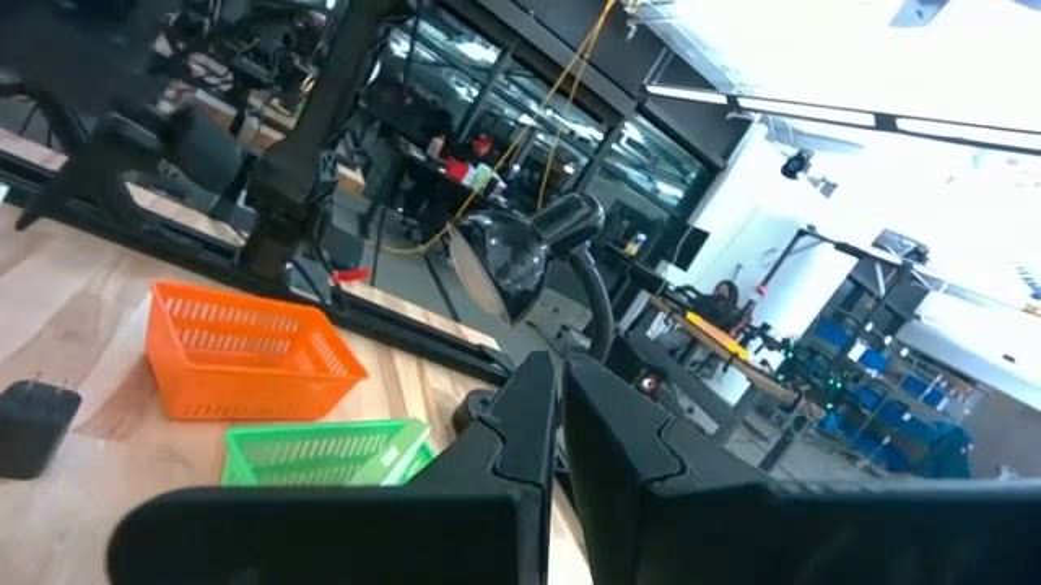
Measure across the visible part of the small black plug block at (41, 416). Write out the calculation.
Physical size ≈ 5.0 cm
Opposite edges: (41, 381), (41, 473)
Apparent size = 473 - 381 = 92 px
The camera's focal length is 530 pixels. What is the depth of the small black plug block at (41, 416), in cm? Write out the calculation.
Distance = focal length × physical size / apparent size = 530 × 5.0 / 92 = 28.8 cm
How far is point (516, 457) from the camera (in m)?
0.064
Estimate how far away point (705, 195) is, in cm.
464.2
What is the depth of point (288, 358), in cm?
51.7
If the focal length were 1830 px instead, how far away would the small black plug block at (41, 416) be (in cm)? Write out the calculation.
Distance = focal length × physical size / apparent size = 1830 × 5.0 / 92 = 99.5 cm
